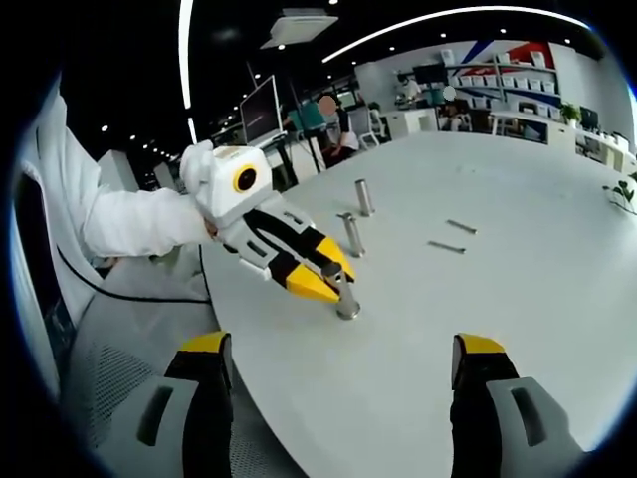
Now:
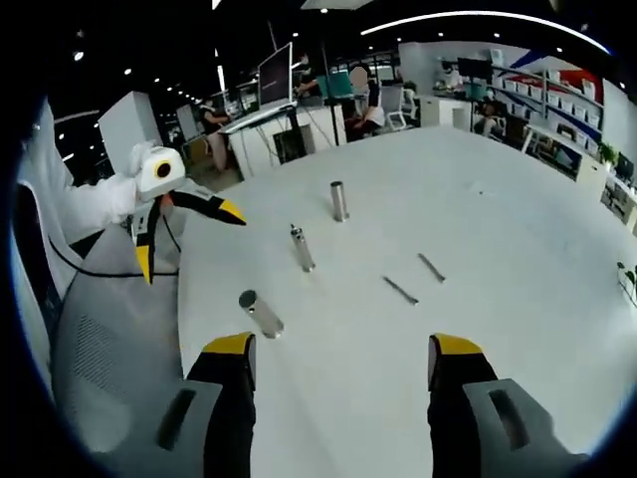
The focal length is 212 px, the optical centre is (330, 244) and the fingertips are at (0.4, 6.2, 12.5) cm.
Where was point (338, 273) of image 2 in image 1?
[388, 250]
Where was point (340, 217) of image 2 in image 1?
[367, 212]
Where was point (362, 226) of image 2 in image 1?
[390, 214]
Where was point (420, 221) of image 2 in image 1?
[436, 200]
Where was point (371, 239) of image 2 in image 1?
[403, 220]
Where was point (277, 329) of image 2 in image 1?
[354, 309]
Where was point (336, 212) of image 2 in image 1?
[363, 208]
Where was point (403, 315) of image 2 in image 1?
[456, 264]
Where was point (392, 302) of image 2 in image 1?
[444, 256]
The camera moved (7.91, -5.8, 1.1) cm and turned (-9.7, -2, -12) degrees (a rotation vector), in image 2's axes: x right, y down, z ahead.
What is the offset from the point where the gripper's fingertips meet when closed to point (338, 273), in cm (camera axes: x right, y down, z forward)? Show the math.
Match in image 1: (388, 250)
Lens distortion: small
Corrected for the turn = (388, 250) rotated by (9.7, 2, 12) degrees = (398, 227)
Shift in x = 398 − 338 = 60 px
Pixels from centre = 398 − 330 = 68 px
Depth = (focal length × move right − pixels from centre × move ahead) / shift = (212 × 7.91 − 68 × 1.1) / 60 = (1676.92 − 74.8) / 60 = 1602.12 / 60 = 26.7 cm
Right of the camera = (x − centre x) × depth / focal length = (338 − 330) × 26.7 / 212 = 1.0 cm
Down from the camera = (y − centre y) × depth / focal length = (273 − 244) × 26.7 / 212 = 3.7 cm
Offset = (right, down, depth) − fingertips = (1.0, 3.7, 26.7) − (0.4, 6.2, 12.5) = (0.6, -2.5, 14.2) cm
Would the fingertips close on that exact spot? no
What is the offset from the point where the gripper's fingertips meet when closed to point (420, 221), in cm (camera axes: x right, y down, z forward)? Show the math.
Match in image 1: (436, 200)
Lens distortion: too large to triangulate
Depth by eye ≈ 31.4 cm
Right of the camera ≈ 14.2 cm
Down from the camera ≈ -3.6 cm
Offset = (right, down, depth) − fingertips = (14.2, -3.6, 31.4) − (0.4, 6.2, 12.5) = (13.8, -9.8, 18.9) cm
Would the fingertips close on that exact spot? no
